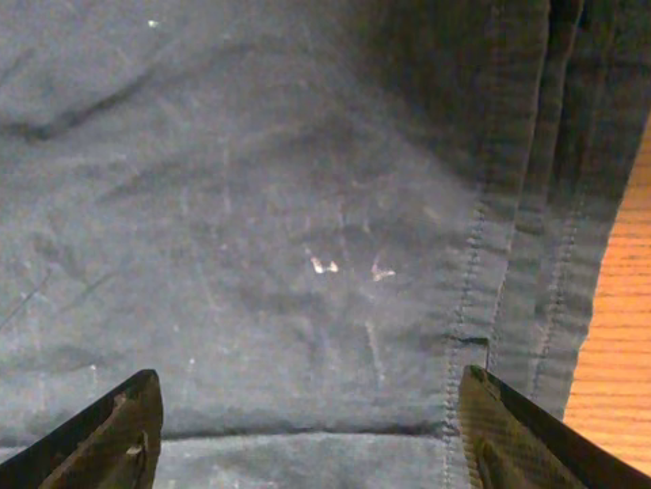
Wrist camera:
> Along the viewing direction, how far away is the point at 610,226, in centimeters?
About 14.8 cm
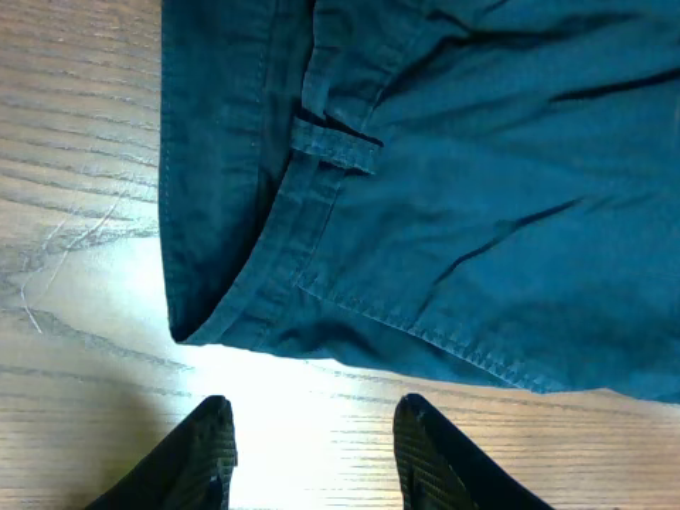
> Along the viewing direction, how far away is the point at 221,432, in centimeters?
About 8.9 cm
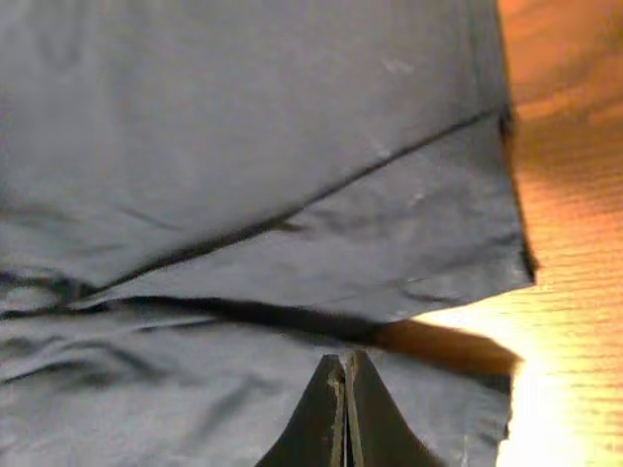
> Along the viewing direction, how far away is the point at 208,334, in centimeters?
About 26.0 cm
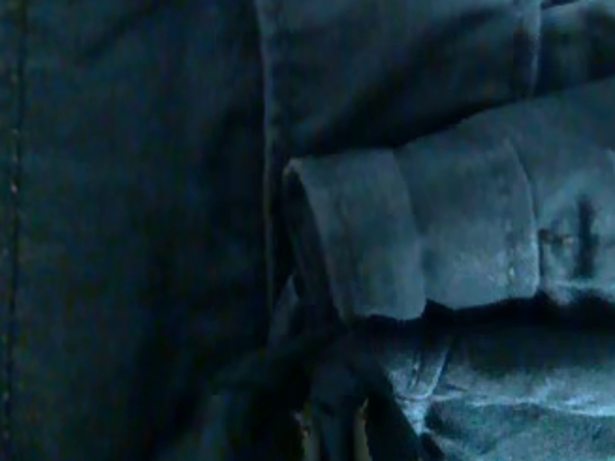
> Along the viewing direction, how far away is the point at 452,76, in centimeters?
About 10.8 cm
